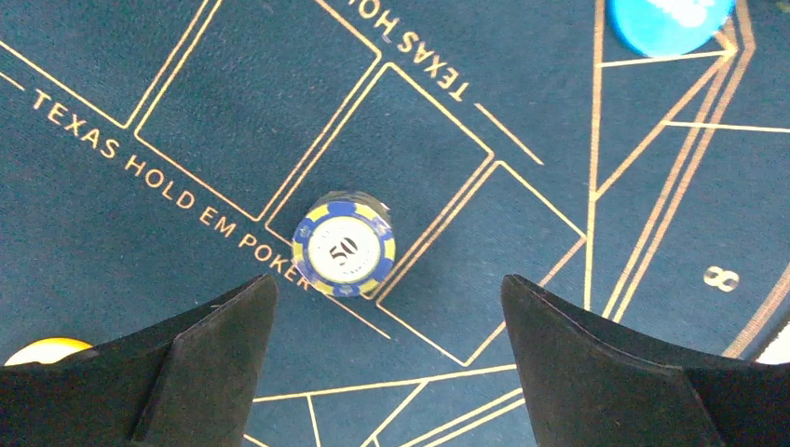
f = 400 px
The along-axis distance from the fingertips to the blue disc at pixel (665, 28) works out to 8 cm.
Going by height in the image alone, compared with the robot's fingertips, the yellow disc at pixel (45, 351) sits lower.
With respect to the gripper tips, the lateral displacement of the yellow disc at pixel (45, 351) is 16 cm to the left.
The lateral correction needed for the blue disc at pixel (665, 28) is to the right.
